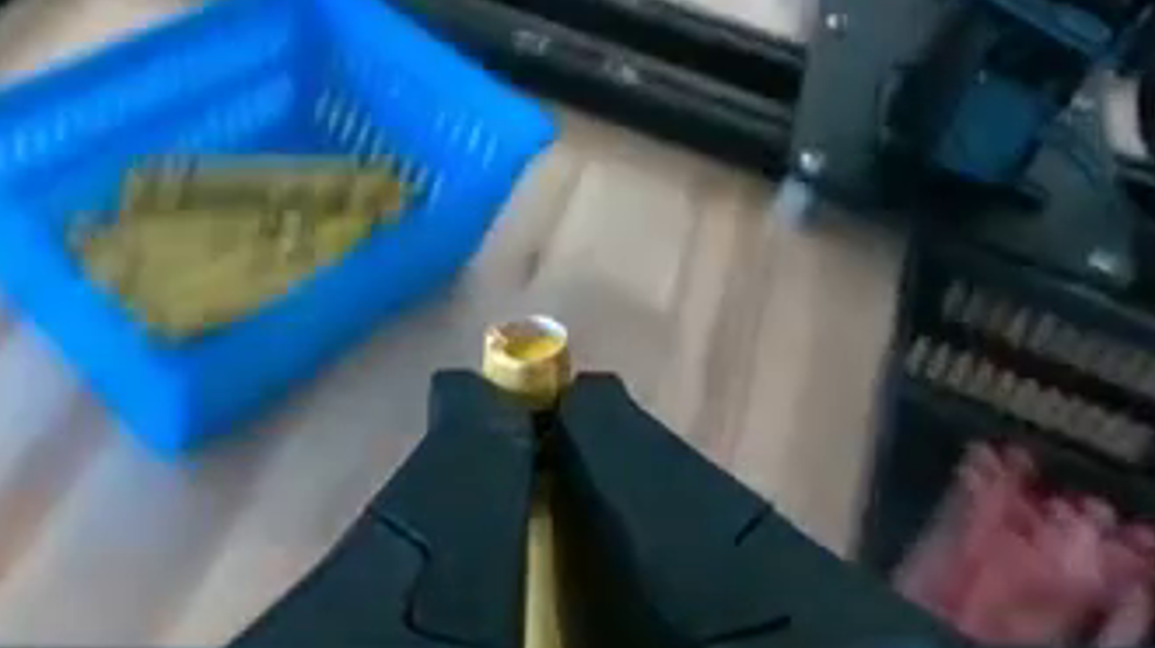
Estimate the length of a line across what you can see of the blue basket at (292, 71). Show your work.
Physical span ≈ 15.6 cm
Edge pixels: (19, 315), (430, 35)
Span in pixels = √((430 - 19)² + (315 - 35)²) = 497 px
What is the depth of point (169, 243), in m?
0.351
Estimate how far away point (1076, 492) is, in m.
0.344
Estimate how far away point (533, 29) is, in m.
0.470
